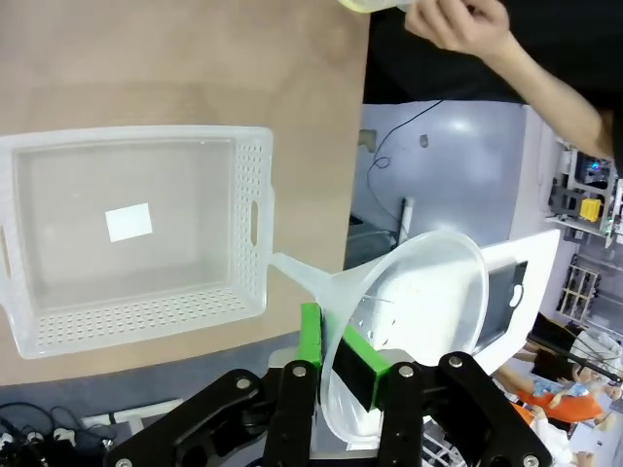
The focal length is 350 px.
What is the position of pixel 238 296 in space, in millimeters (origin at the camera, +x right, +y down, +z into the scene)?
(-95, 71, 433)

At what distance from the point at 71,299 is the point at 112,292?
0.052 meters

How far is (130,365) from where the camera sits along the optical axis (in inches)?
15.83

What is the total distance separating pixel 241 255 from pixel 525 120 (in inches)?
127.42

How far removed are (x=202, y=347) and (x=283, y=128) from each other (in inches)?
12.54

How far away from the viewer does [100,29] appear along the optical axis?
10.95 inches

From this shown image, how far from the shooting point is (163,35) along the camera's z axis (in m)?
0.320

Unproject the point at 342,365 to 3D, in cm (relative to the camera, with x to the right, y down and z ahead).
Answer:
(1.1, 5.0, 13.5)

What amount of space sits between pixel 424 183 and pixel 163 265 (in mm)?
1901

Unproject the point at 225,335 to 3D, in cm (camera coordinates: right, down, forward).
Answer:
(-12.5, 13.6, 47.8)

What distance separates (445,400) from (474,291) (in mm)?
90

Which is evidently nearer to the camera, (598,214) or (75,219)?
(75,219)

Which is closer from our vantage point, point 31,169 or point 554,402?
point 31,169

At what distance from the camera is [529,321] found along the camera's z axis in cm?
127.3

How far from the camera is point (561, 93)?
0.357m

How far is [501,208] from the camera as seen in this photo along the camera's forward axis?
9.072ft

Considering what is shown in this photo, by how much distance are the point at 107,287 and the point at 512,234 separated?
3.302m

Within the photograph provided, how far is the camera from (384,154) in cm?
178.5

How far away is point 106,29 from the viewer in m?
0.282

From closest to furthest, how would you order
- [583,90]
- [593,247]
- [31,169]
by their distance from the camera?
[31,169]
[583,90]
[593,247]

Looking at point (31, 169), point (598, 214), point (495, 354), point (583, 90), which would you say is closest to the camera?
point (31, 169)

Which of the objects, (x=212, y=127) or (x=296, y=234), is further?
(x=296, y=234)

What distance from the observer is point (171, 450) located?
7.7 cm
